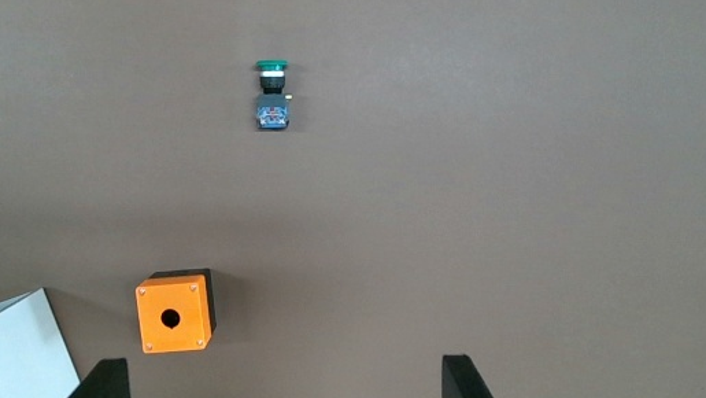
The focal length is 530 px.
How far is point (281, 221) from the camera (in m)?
0.649
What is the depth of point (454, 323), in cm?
65.5
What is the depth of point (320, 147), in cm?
64.0
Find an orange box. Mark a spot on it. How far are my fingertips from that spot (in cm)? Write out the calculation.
Where the fingertips would meet: pixel (286, 365), depth ~ 16.4 cm
Orange box: pixel (176, 301), depth ~ 59.8 cm
Forward = object depth - fingertip depth = 59.8 - 16.4 = 43.4 cm
Right of the fingertips ~ -15.3 cm
Down from the fingertips ~ 8.6 cm
Straight-line distance = sqrt(forward**2 + right**2 + down**2) = sqrt(43.4**2 + (-15.3)**2 + 8.6**2) = 46.8 cm
